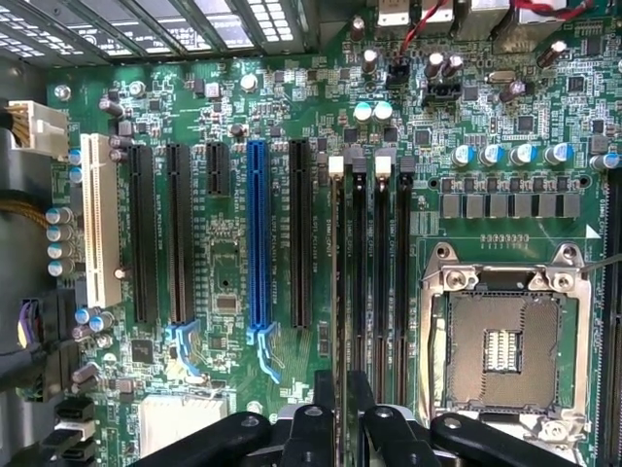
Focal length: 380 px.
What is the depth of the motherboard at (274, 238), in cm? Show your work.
Physical size: about 27.0 cm
Edges: (51, 240), (605, 237)
Apparent size = sqrt((605 - 51)^2 + (240 - 237)^2) = 554 px
Distance = focal length * physical size / apparent size = 380 * 27.0 / 554 = 18.5 cm
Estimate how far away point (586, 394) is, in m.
0.178
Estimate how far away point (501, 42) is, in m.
0.165
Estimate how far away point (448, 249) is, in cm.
18.1
